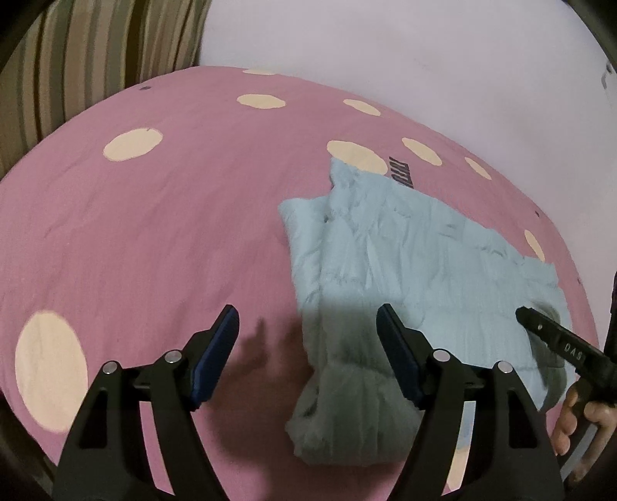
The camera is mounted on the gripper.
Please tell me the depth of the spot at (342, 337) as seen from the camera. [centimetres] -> 12.5 cm
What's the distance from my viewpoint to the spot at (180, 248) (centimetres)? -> 18.0 cm
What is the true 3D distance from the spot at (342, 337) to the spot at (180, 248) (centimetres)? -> 14.6 cm
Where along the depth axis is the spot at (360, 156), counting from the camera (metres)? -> 0.355 m
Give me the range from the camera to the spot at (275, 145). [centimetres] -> 31.3 cm
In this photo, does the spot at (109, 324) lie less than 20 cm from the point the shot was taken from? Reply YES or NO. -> YES
